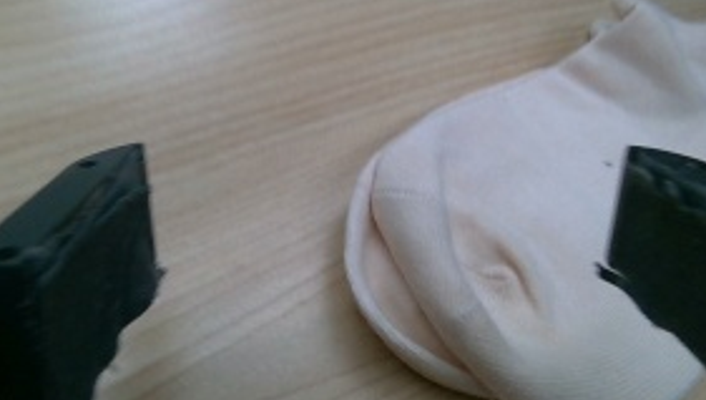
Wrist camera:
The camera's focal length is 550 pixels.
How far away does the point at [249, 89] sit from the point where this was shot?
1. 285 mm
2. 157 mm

2. 157 mm

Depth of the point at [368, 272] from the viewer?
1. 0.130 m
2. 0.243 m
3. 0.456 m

1. 0.130 m

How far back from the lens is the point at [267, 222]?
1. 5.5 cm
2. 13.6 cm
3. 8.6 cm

2. 13.6 cm

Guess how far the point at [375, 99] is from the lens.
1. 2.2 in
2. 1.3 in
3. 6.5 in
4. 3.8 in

3. 6.5 in

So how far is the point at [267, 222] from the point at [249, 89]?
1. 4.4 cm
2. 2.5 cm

1. 4.4 cm

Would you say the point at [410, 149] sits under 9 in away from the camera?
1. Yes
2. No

1. Yes

